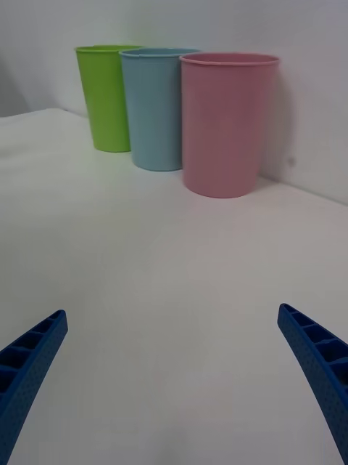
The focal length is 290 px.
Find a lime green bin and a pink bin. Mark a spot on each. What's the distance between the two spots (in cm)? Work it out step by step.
Lime green bin: at (107, 97), depth ≈ 63.7 cm
Pink bin: at (226, 124), depth ≈ 44.9 cm
Offset across the image ≈ 26.6 cm
Depth offset = 63.7 - 44.9 = 18.8 cm
Straight-line distance = √(offset across the image² + depth offset²) = √(26.6² + 18.8²) = 32.6 cm
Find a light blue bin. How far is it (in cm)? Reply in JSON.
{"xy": [156, 109], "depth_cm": 54.4}
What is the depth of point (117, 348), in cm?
28.9
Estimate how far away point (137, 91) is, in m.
0.537
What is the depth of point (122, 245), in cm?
42.1
